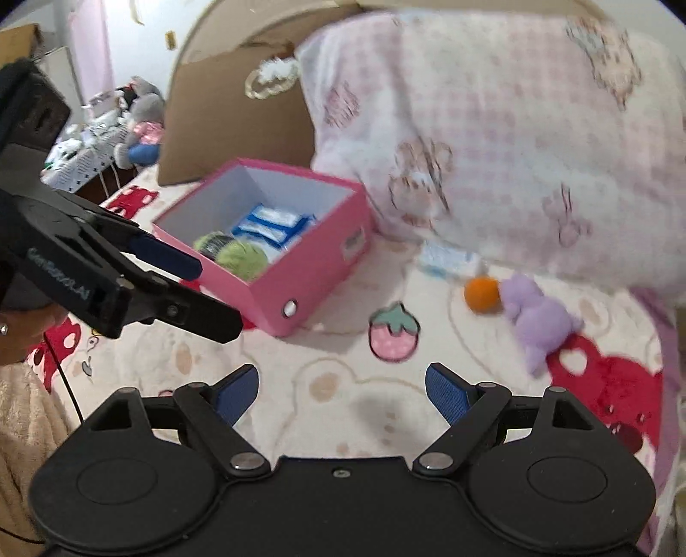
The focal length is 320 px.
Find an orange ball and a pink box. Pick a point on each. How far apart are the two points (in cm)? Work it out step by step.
Orange ball: at (482, 296), depth ≈ 34.5 cm
Pink box: at (287, 292), depth ≈ 35.7 cm
Offset in the image plane ≈ 22.4 cm
Depth offset = 35.7 − 34.5 = 1.2 cm
Total distance = √(offset in the image plane² + depth offset²) = √(22.4² + 1.2²) = 22.4 cm
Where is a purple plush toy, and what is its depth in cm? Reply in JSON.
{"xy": [544, 324], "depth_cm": 29.3}
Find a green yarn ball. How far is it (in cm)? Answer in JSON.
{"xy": [244, 260], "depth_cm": 41.4}
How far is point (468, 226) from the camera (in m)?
0.400
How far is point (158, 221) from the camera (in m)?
0.453
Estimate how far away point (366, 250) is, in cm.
46.0
